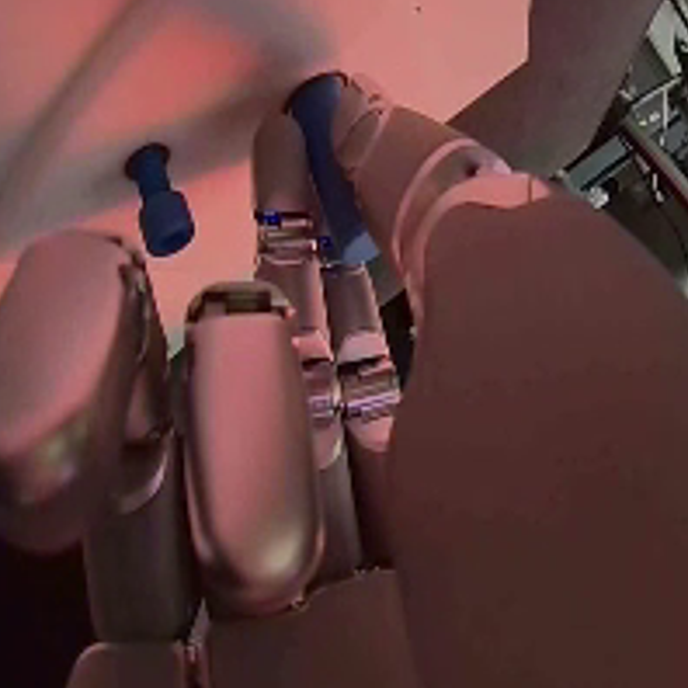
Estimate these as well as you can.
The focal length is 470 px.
Along the viewing direction, how far away is the spot at pixel (71, 137) (mm)? No need to be exact. Digits only.
=> 94
Work out how far the spot at pixel (178, 210) is from the camera's viewpoint. In mm, please. No need to be exact. Digits only.
=> 113
Is the spot at pixel (349, 57) more than 60 mm from where the picture was taken? Answer yes or no.
=> yes
depth of the spot at pixel (105, 64)
In mm, please. No need to be exact. Digits only.
=> 85
